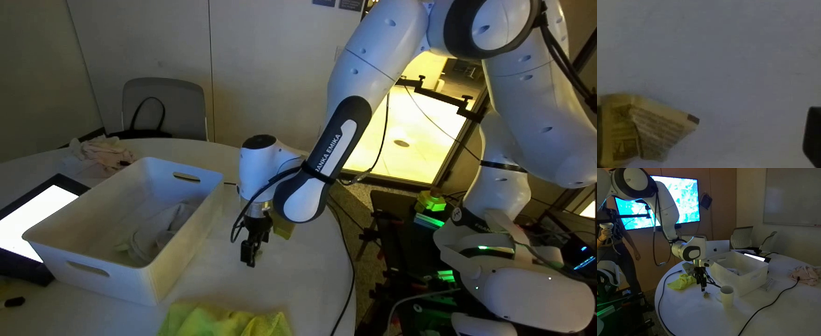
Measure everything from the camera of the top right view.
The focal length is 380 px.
Q1. Less than 43 centimeters from the camera: is that where the table near <704, 7> is?
A1. yes

Q2. Less than 40 centimeters from the camera: is that where the spot at <652, 163> is?
A2. yes

Q3. Less than 10 centimeters from the camera: is that where the spot at <638, 74> is?
A3. no

